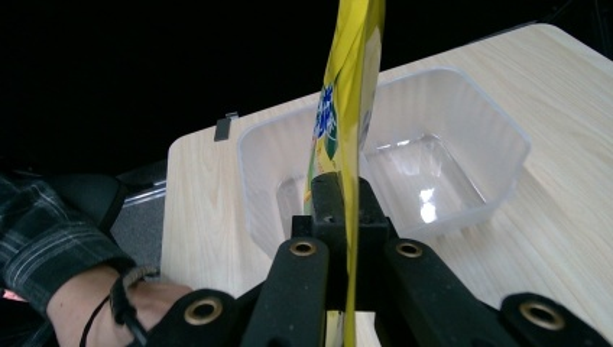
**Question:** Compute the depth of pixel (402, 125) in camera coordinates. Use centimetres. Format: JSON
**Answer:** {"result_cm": 36.7}

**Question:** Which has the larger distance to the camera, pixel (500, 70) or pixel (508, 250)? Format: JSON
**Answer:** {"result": "pixel (500, 70)"}

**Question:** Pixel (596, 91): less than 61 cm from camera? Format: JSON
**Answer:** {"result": true}

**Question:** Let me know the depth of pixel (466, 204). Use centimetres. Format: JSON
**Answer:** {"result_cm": 32.4}

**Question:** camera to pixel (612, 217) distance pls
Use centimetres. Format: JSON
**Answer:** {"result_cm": 29.0}

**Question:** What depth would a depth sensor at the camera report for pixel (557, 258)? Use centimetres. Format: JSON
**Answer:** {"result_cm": 27.8}

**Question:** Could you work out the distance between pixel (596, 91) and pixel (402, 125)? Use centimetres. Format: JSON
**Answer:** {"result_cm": 24.3}

